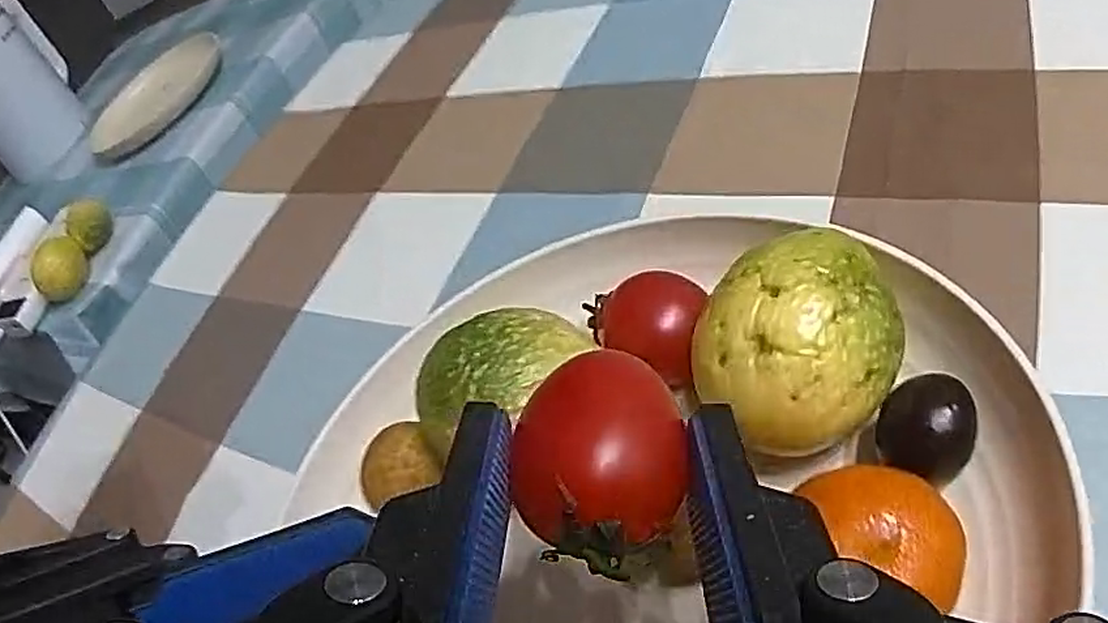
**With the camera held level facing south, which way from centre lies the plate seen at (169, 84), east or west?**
East.

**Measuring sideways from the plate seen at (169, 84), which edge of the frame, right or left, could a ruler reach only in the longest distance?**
Right.

